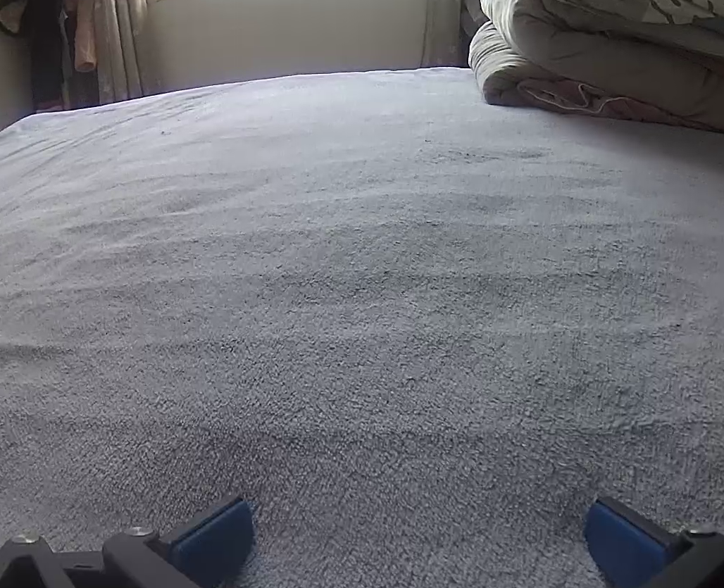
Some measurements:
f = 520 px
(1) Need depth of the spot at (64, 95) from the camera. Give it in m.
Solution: Close to 2.156 meters.
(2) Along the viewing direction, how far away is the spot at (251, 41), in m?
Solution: It's about 2.309 meters away.
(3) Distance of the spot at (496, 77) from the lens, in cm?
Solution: Depth: 79.4 centimeters.
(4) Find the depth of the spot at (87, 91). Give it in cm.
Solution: 220.1 centimeters.
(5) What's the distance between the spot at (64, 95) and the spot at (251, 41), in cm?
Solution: The distance is about 95.5 centimeters.
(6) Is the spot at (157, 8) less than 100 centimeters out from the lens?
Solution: No.
